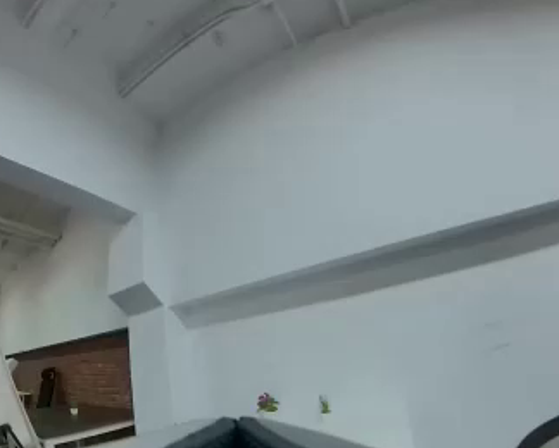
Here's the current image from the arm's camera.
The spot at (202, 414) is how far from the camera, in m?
1.27 m
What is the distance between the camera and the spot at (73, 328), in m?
1.95 m
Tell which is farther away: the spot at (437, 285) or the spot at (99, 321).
The spot at (99, 321)
